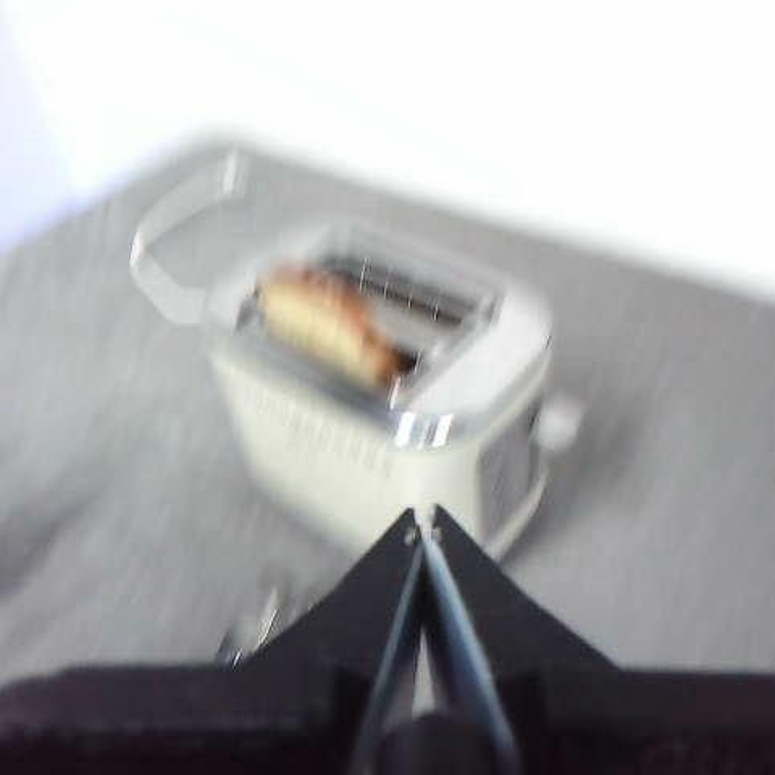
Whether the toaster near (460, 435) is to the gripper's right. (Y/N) Y
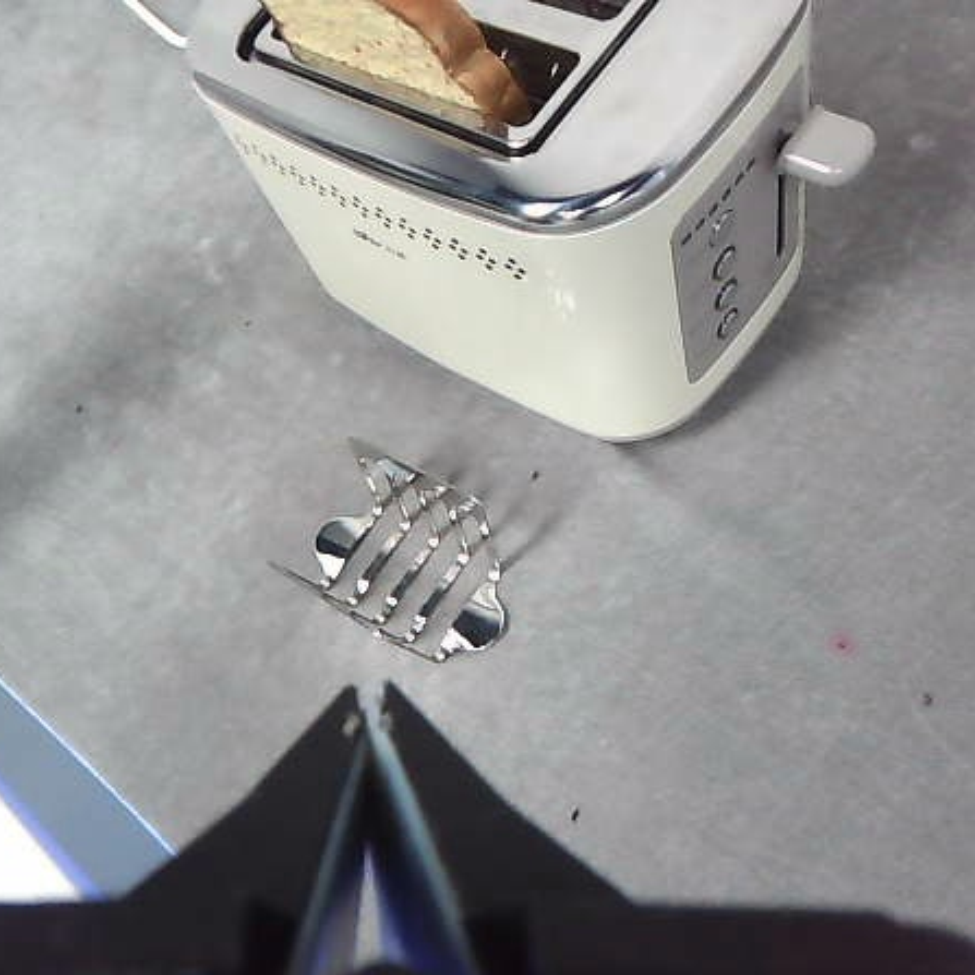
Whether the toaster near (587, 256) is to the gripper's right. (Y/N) Y
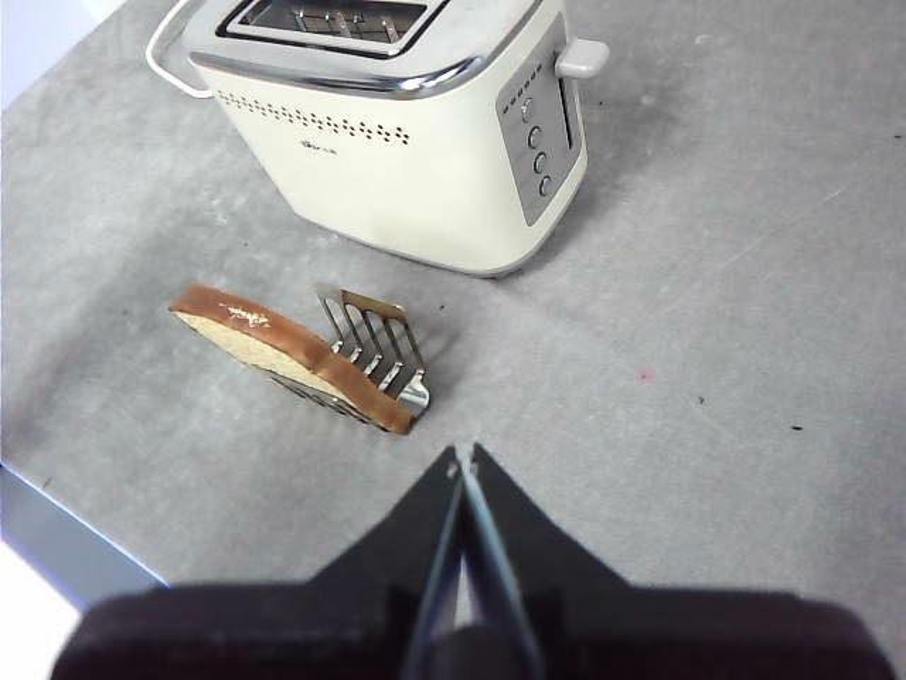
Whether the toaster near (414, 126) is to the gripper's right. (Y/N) N
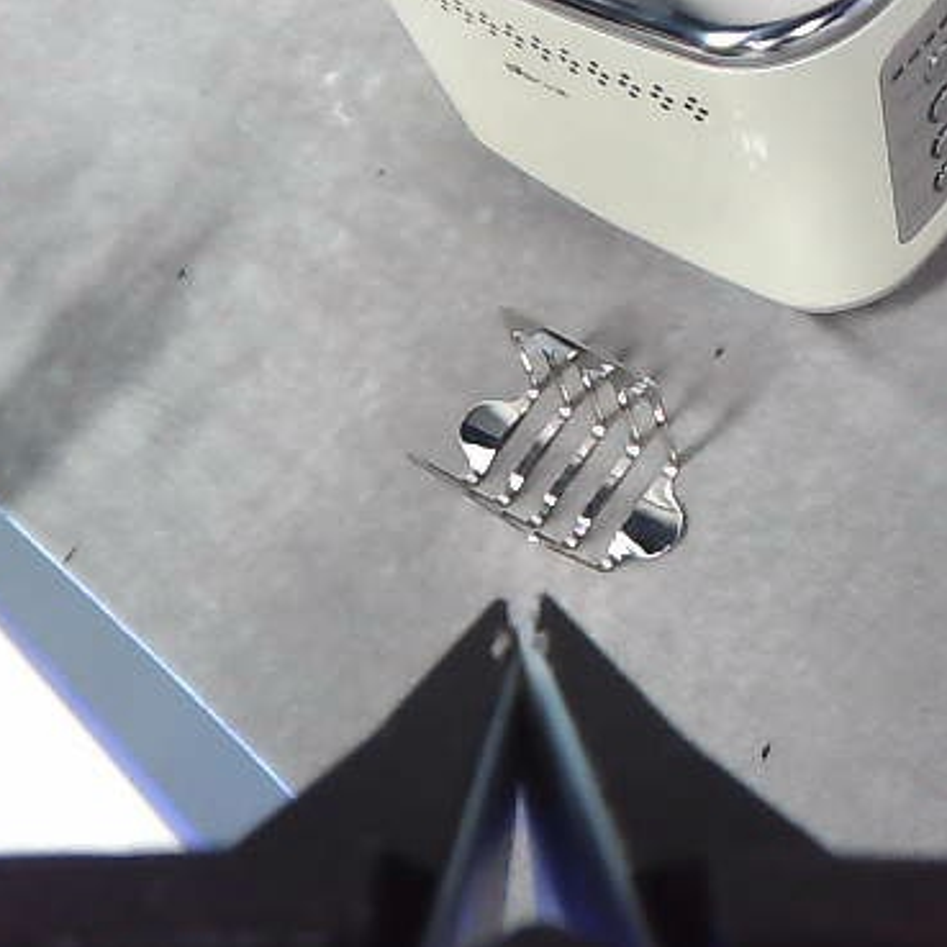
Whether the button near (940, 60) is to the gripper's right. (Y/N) Y
